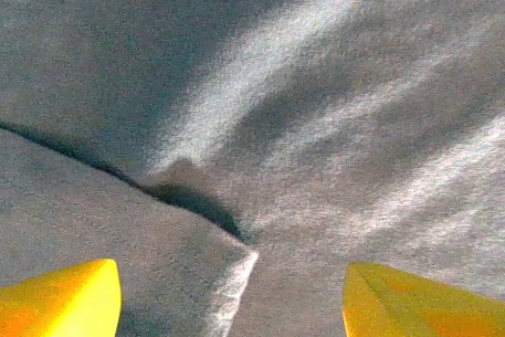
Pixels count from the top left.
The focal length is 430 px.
Q: The gripper must shift which way to line up with the grey cloth at (x=318, y=51), left or right?
A: The grey cloth at (x=318, y=51)? right.
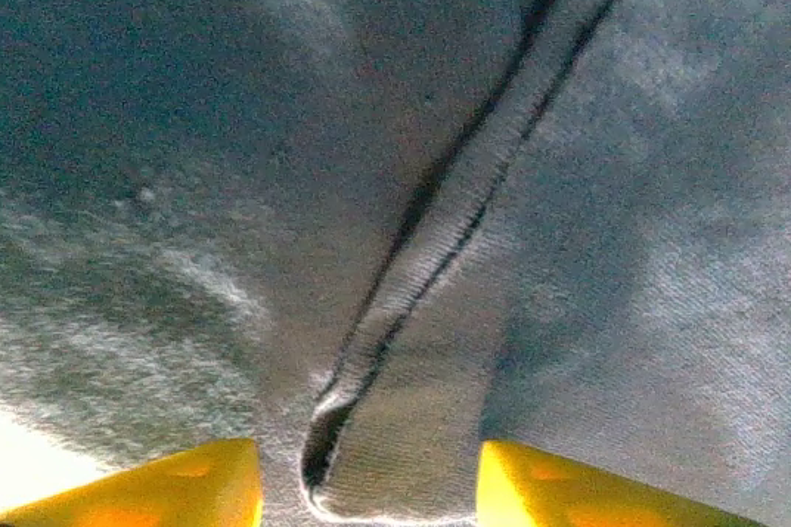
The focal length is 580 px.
Q: The gripper must shift which way to line up with the grey cloth at (x=446, y=170), left or right?
A: The grey cloth at (x=446, y=170)? right.
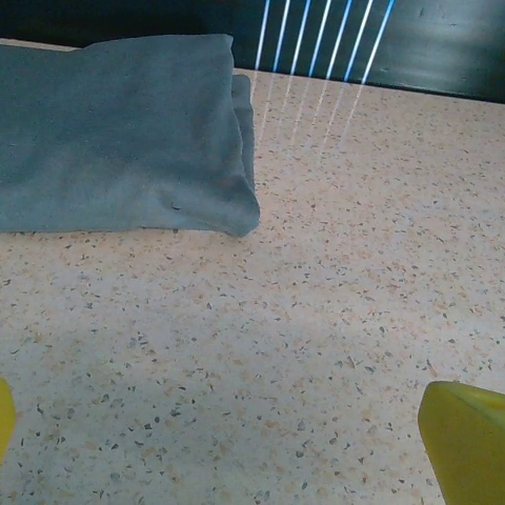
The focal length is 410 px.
Q: The gripper must shift which way to line up with the grey cloth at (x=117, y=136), left or right?
A: The grey cloth? left.
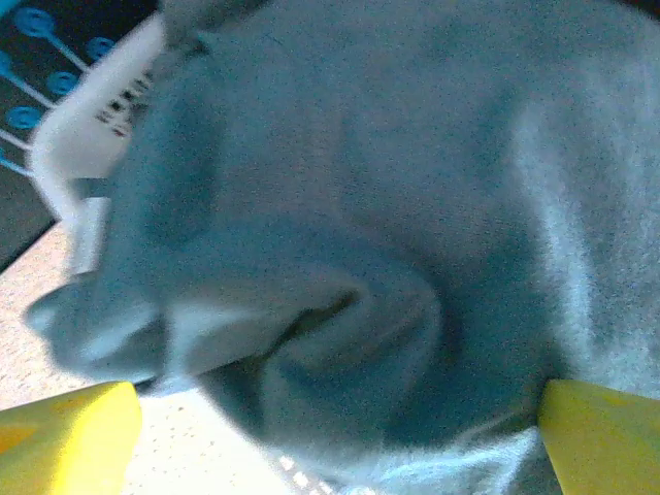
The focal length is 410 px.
Q: The gripper must shift which way to line up with the white basket at (x=80, y=136), left or right?
A: The white basket at (x=80, y=136)? left.
